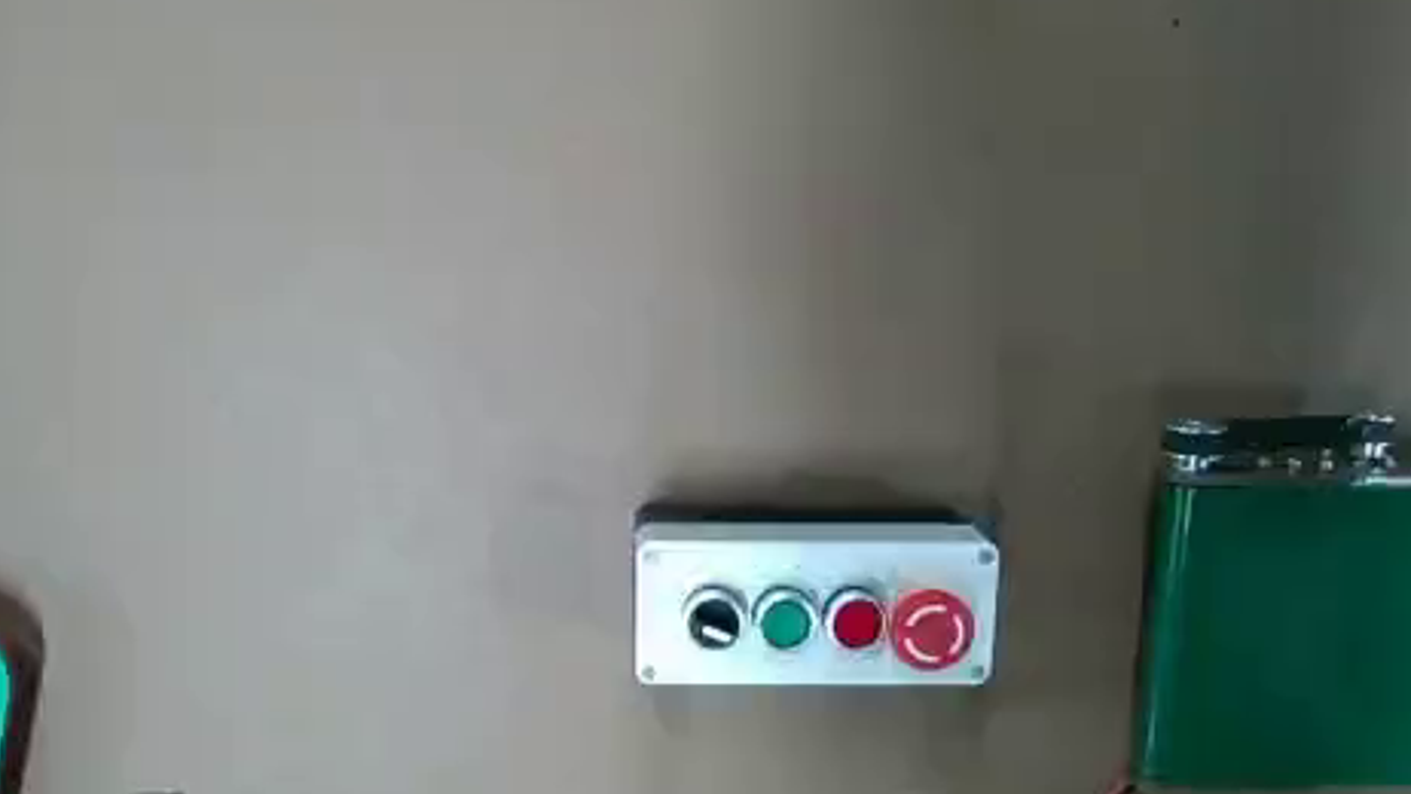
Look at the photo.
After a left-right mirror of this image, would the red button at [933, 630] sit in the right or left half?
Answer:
left
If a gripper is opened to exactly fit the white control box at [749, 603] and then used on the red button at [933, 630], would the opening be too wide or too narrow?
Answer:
too wide
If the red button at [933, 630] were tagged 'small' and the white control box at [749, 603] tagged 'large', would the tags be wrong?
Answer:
no
